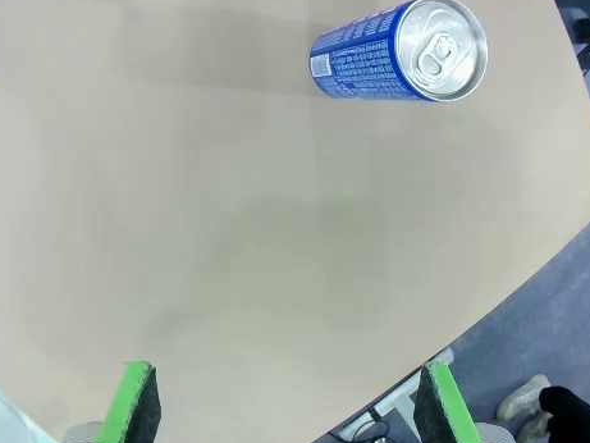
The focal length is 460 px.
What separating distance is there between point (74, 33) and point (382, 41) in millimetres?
202

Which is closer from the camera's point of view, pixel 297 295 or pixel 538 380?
pixel 297 295

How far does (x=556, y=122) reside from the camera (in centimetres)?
38.6

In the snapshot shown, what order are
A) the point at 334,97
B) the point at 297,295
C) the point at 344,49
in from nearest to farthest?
the point at 344,49
the point at 334,97
the point at 297,295

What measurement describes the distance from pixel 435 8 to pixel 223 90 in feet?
0.523

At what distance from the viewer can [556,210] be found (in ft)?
1.350

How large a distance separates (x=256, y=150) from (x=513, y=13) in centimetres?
25.7

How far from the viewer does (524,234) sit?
40.7cm

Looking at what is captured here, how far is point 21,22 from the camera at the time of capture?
0.842 ft

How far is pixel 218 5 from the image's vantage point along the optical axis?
0.291 m

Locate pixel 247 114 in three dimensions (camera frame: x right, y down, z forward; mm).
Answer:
(-33, -75, 316)

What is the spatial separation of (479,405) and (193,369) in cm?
169.7

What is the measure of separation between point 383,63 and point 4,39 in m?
0.248

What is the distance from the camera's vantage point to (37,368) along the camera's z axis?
1.042 ft

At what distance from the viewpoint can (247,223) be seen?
0.336 meters

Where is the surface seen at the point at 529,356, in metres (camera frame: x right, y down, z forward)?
(0.976, 0.544, 1.694)

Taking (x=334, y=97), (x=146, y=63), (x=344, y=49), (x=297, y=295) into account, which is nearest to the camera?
(x=344, y=49)

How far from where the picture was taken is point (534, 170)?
0.392 metres

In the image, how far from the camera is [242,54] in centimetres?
30.5

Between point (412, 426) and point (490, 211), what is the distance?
4.929 ft

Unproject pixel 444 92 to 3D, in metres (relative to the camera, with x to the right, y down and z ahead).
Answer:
(0.071, -0.063, 0.210)

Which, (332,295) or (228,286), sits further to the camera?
(332,295)

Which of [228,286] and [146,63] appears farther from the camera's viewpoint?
[228,286]
